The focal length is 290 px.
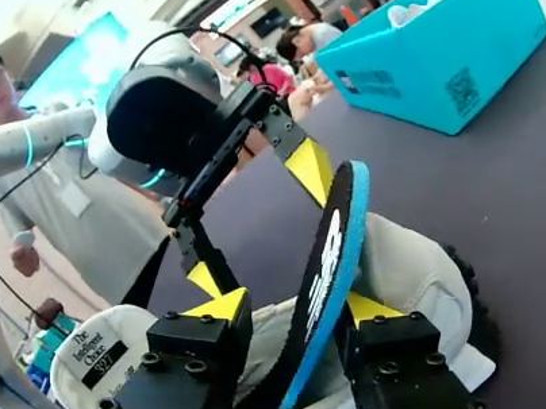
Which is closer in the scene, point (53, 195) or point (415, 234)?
point (415, 234)

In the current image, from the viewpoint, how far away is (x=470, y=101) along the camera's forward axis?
0.835ft

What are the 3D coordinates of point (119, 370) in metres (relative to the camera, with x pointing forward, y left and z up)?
(0.120, 0.085, -0.092)

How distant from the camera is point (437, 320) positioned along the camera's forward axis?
0.335 feet

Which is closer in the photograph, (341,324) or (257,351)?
(341,324)

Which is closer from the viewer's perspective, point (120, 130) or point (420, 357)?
point (420, 357)

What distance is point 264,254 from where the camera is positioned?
40.4cm

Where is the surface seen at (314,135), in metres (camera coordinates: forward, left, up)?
(0.618, -0.091, 0.154)

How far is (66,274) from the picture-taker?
243.7cm

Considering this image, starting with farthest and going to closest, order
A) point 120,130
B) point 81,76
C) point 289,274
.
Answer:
point 81,76
point 289,274
point 120,130

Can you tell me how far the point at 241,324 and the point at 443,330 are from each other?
88mm

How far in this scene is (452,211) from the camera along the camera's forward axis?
0.713ft

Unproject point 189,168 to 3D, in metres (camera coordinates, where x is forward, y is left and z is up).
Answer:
(0.223, 0.068, 0.029)

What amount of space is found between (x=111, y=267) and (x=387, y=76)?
0.855 m

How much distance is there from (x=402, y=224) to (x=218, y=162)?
0.178 metres

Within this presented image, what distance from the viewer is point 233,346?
89mm

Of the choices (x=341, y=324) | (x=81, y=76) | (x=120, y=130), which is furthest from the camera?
(x=81, y=76)

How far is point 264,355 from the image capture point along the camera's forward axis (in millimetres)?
140

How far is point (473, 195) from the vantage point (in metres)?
0.207

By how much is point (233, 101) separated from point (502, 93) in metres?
0.321

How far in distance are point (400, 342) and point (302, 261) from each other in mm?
259

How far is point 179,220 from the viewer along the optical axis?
223 millimetres

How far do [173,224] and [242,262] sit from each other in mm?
221
